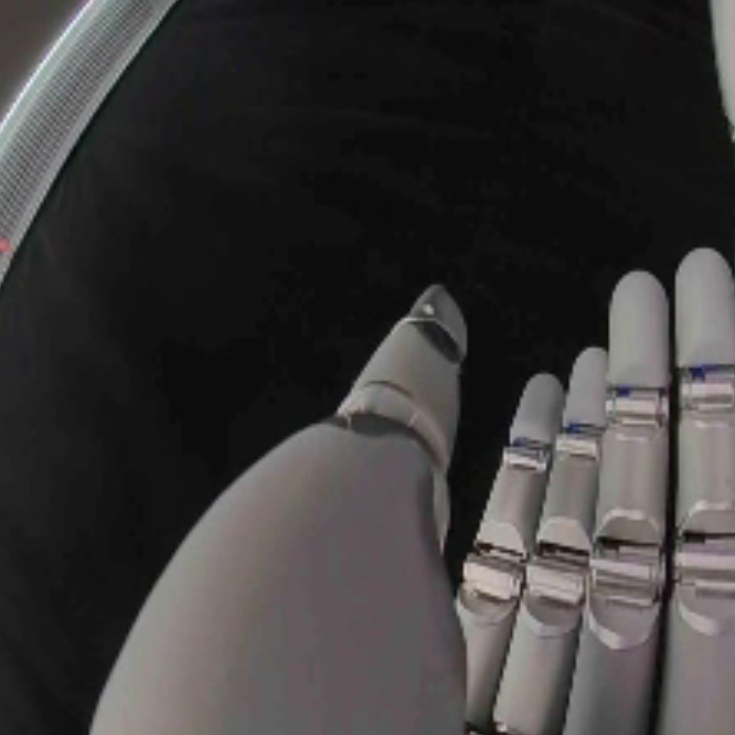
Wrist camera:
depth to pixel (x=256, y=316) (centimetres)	70
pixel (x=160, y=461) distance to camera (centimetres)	65
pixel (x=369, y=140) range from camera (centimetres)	78
